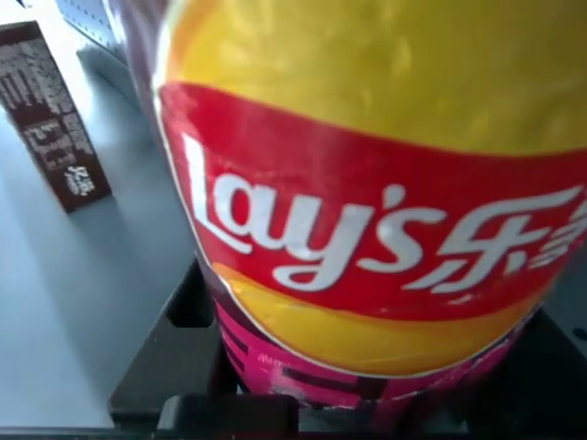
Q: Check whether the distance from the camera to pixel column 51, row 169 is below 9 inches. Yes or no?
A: no
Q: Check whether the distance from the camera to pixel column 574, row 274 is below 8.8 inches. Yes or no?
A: yes
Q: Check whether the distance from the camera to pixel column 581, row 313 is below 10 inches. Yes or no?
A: yes
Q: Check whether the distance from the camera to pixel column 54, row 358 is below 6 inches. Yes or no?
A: no
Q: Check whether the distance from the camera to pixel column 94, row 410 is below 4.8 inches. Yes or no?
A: no
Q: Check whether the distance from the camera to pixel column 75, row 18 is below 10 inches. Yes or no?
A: no
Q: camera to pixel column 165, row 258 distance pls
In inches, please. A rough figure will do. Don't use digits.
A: thirteen inches
